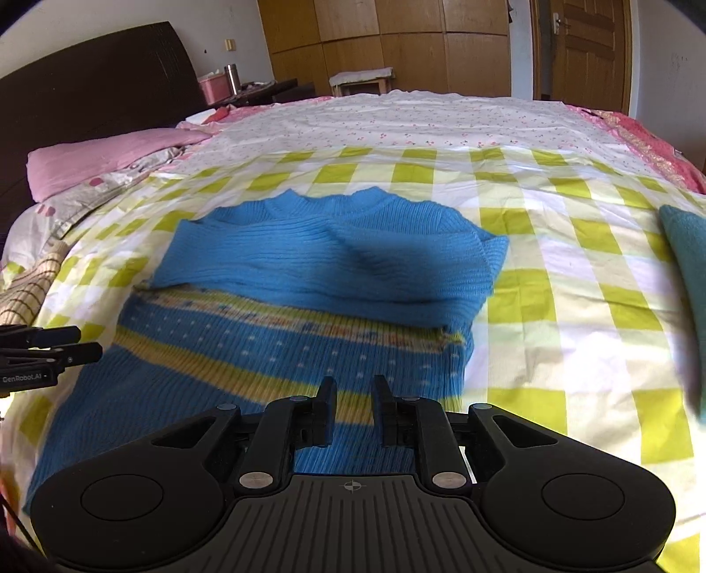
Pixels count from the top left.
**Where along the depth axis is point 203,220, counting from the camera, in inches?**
15.2

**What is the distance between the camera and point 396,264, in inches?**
10.0

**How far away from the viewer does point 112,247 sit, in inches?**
16.3

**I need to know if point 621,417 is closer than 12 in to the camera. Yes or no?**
yes

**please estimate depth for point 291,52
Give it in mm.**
1807

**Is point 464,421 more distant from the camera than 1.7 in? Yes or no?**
yes

